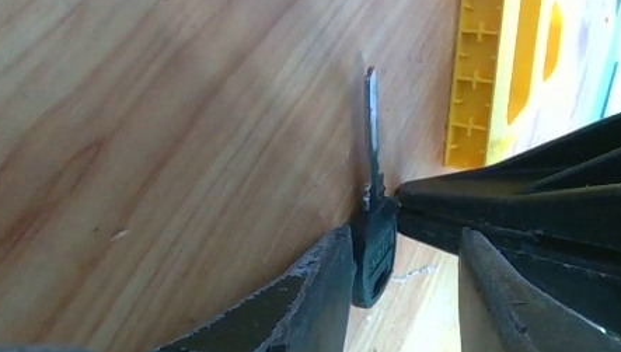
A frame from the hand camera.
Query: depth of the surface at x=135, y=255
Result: 9.9 centimetres
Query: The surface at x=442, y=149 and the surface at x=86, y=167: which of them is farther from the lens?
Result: the surface at x=442, y=149
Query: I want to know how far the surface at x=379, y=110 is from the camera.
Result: 16.0 centimetres
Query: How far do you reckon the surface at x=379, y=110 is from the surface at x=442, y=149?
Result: 5.5 centimetres
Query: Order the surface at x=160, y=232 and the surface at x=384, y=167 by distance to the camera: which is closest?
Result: the surface at x=160, y=232
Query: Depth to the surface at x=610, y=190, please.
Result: 12.6 centimetres
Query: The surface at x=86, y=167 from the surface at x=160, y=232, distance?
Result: 1.9 centimetres
